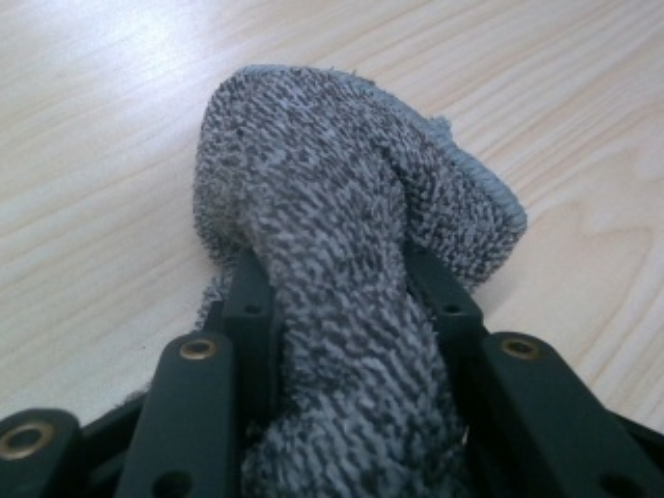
Q1. Tell me if the point at (106,117) is beyond 13 in from the camera. (yes/no)
A1. no

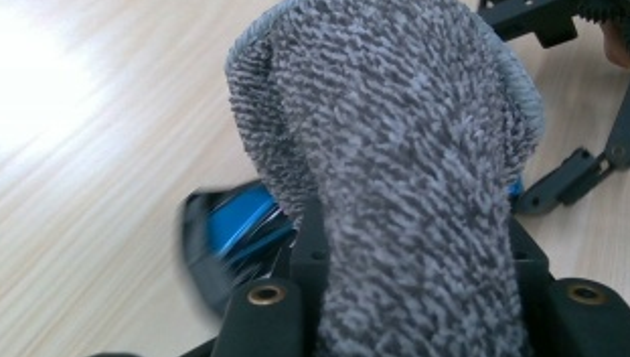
Q2. Tell me if the grey cloth at (406,175) is beyond 5 in from the camera. (yes/no)
A2. no

